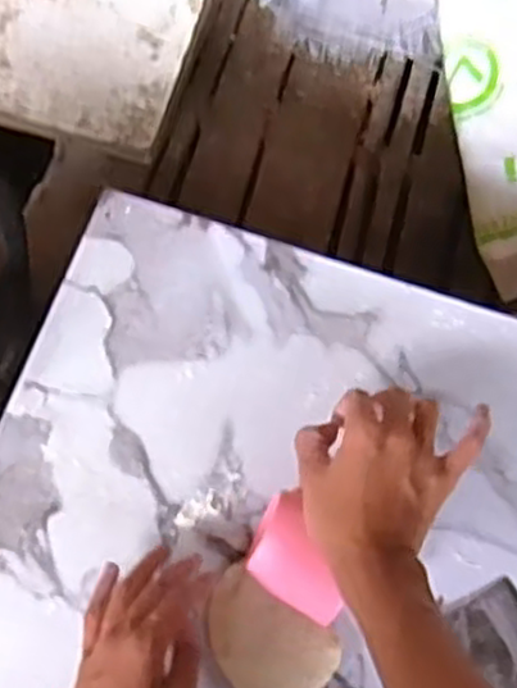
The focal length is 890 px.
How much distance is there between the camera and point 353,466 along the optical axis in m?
0.56

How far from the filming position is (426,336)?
0.70 metres

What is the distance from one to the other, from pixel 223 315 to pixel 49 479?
183 mm

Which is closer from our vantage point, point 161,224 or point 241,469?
point 241,469

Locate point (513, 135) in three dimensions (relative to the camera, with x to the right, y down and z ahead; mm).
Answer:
(302, -244, 1062)

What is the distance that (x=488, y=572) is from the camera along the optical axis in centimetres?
63.6

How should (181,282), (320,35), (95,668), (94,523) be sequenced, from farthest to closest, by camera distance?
(320,35)
(181,282)
(94,523)
(95,668)

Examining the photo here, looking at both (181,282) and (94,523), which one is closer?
(94,523)

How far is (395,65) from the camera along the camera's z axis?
4.144 feet

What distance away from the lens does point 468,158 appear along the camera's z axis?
1.06 metres

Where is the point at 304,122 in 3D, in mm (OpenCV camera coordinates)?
(65, -298, 1239)

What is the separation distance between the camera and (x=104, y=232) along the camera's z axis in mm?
734

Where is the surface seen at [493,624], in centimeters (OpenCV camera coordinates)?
(17.0, 20.3, 62.1)

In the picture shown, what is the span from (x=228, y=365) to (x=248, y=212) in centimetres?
53.2

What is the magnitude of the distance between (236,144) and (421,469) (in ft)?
2.46

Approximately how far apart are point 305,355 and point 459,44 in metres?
0.57

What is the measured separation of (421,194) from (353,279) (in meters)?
0.53

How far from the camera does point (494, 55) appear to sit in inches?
42.16

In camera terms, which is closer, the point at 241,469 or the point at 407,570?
the point at 407,570

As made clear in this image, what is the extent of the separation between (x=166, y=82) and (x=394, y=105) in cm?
35.9

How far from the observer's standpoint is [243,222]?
118.1 centimetres

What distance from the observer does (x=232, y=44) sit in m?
1.27

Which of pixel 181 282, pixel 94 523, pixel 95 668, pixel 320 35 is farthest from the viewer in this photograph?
pixel 320 35
